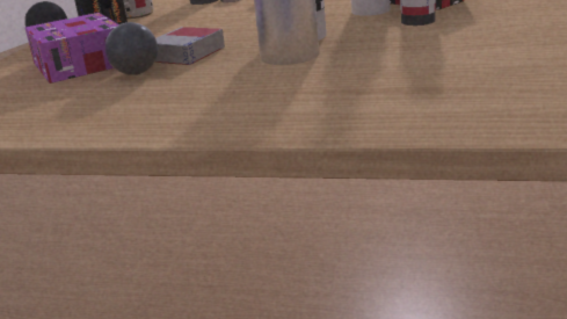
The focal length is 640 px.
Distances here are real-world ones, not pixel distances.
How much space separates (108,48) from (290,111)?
27.7cm

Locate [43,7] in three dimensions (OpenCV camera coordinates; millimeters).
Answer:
(-376, -238, 986)

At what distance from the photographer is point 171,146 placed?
1.976 ft

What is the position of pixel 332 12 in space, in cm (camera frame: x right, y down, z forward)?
(7.8, -23.7, 102.8)

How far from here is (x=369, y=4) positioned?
976 mm

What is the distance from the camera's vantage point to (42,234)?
200.6cm

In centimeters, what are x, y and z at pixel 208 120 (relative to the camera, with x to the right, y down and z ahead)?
(-7.7, -4.1, 65.5)

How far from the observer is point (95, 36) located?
83.1 cm

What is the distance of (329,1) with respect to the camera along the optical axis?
1.10m

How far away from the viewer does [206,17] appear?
1.08 meters

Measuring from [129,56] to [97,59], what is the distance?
8.3cm

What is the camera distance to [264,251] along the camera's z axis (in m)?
1.81

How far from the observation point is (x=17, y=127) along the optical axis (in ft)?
2.26

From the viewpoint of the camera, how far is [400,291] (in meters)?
1.60
